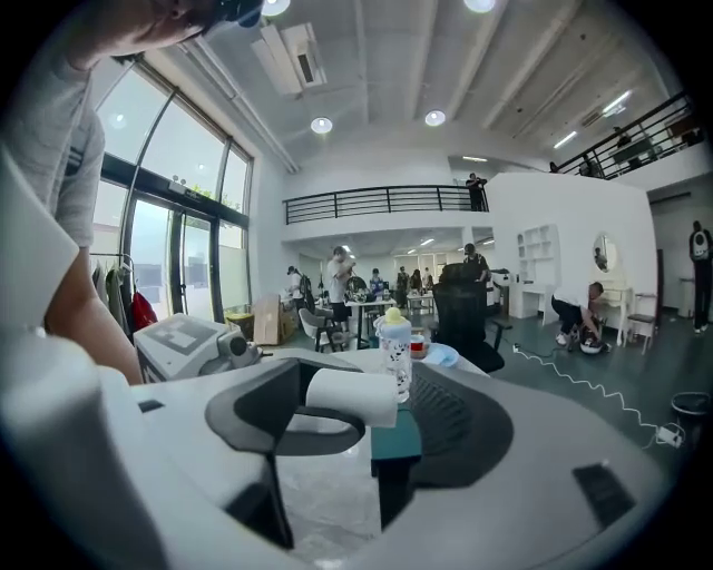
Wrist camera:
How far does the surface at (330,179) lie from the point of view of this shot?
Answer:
Looks like 434.5 cm.
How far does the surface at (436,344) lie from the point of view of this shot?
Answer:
Looks like 74.4 cm.
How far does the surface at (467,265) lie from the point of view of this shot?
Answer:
Looks like 144.5 cm.
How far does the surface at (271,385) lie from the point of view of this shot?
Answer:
Looks like 6.3 cm.
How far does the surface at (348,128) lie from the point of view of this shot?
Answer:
Looks like 399.4 cm.
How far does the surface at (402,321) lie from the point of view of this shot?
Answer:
Looks like 37.4 cm.
